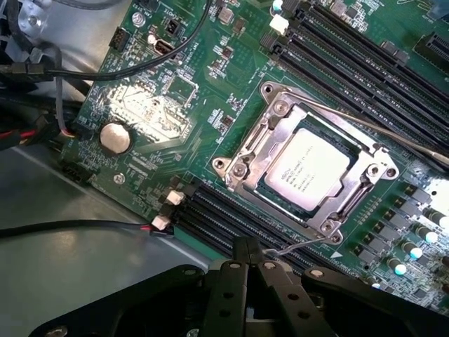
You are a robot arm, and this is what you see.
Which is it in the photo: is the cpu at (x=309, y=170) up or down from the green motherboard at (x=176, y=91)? down
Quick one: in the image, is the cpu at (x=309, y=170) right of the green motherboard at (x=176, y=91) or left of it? right
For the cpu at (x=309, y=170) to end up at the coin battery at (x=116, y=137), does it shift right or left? left
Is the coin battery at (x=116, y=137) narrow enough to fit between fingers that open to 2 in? yes
